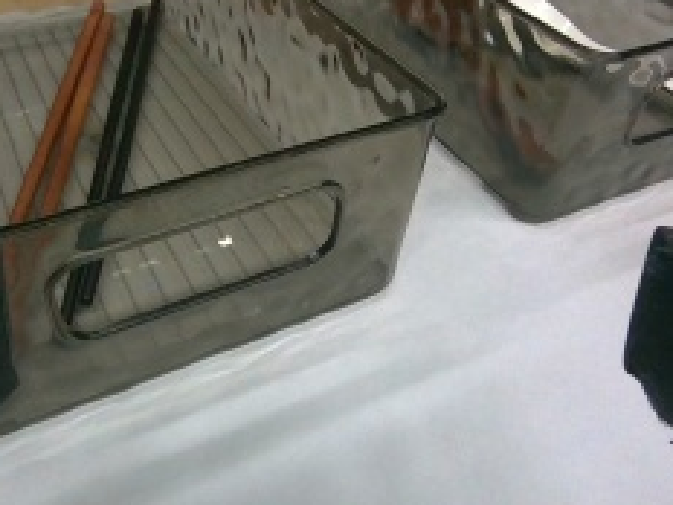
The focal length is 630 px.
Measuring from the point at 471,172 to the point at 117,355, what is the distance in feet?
0.589

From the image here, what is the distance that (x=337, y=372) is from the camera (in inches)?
8.19

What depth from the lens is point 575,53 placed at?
219mm

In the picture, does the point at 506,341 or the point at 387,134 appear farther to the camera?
the point at 506,341

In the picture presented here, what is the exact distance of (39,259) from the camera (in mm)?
139

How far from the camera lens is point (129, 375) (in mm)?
188

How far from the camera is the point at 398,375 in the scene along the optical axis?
0.689ft

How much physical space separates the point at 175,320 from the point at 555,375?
0.412 ft

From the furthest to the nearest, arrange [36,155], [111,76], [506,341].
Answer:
1. [111,76]
2. [36,155]
3. [506,341]

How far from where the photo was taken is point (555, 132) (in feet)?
0.790

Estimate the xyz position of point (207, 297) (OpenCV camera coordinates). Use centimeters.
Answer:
(-3.8, 1.3, 18.4)

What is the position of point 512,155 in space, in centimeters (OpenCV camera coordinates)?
(7.0, -4.0, 26.3)

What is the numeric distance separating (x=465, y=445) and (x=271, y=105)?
0.165m

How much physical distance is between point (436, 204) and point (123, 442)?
0.522 feet

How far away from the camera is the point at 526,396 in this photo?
0.694 feet

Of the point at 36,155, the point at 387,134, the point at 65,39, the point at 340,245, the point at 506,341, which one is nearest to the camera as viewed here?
the point at 387,134

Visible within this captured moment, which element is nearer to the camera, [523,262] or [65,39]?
[523,262]

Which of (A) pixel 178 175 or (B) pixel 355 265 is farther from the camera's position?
(A) pixel 178 175

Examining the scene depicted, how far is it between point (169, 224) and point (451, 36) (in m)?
0.169

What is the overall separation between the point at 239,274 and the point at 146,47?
0.171 meters

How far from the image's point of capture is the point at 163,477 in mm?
176

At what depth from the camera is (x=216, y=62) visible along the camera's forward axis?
321mm

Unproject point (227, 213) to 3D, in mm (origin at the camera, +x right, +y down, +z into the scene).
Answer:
(-28, -10, 161)
